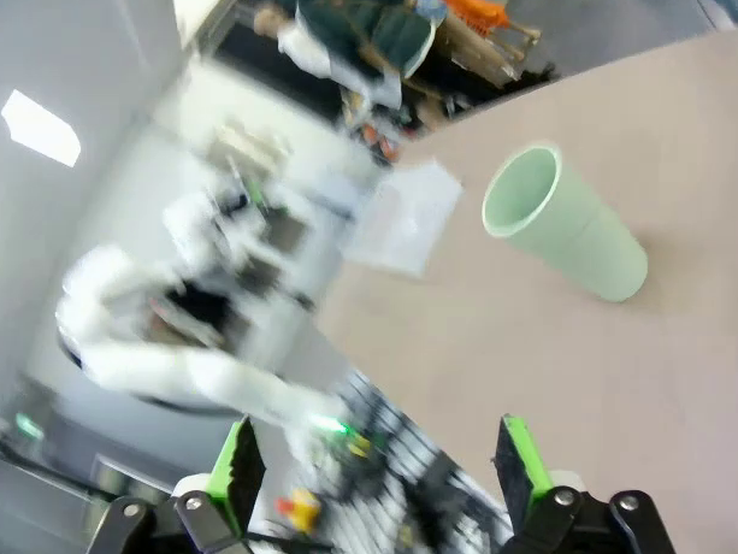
[request] The cup at <565, 224> and pixel <281, 251>: which one is nearer to the camera?
[reply] The cup at <565, 224>.
[request] In this picture, how far from the camera is pixel <200, 105> (centimeters)? No need to be exact. Don't use digits.
[reply] Three hundred eighty-three centimetres.
[request] For my depth test, please say which of pixel <656, 424> and pixel <650, 60> is the farther object.
[reply] Pixel <650, 60>.
[request] What's the range from the camera to pixel <686, 312> (centimeters)? No need to be exact. Don't use digits.
[reply] Thirty centimetres.
[request] Is pixel <46, 519> nearer than 400 centimetres to the camera or not? Yes or no?
[reply] Yes.
[request] Can you tell how far pixel <641, 121> is from the camera (centimeters)? No need to be exact. Don't use digits.
[reply] Forty-four centimetres.
[request] Measure the straight-line distance from pixel <46, 519> to pixel <200, 105>. Report lengths in centimeters. No need to be exact. Don't use digits.
[reply] Three hundred ninety centimetres.
